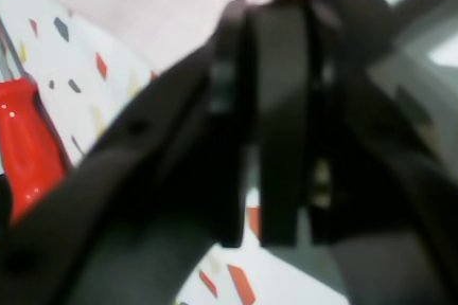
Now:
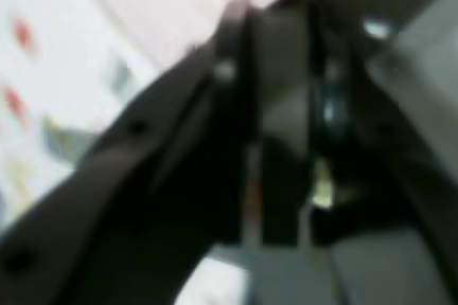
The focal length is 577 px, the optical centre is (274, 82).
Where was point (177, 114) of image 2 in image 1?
on the gripper
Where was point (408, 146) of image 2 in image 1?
on the gripper
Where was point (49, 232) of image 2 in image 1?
on the gripper
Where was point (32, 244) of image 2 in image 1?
on the gripper
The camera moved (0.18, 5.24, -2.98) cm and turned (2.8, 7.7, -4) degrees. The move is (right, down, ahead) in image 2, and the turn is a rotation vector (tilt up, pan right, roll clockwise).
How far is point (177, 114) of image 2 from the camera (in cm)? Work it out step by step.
Match in image 1: it moves with the camera, so can't triangulate
Estimated depth ≈ 8.7 cm
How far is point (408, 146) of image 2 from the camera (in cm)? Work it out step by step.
Match in image 1: it moves with the camera, so can't triangulate
Estimated depth ≈ 8.1 cm
